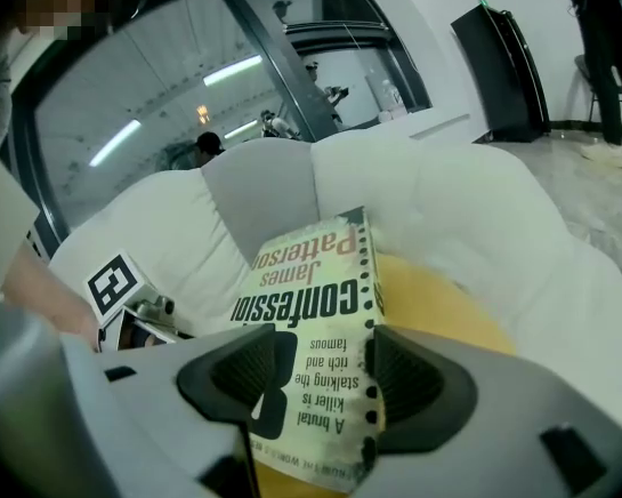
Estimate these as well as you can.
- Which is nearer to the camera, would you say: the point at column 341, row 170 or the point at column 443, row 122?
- the point at column 341, row 170
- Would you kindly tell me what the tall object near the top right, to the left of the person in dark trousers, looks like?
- A tall black cabinet-like object
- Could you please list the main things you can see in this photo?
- Book, white and grey sofa, yellow cushion, gripper, marker device, windows, people, black cabinet
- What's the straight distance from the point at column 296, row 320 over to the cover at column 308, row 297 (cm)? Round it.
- 2 centimetres
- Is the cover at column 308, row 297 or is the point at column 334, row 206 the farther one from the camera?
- the point at column 334, row 206
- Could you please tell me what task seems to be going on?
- The gripper seems to be picking up or putting down a book on the sofa.
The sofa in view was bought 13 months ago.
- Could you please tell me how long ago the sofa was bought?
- The sofa was bought 13 months ago.
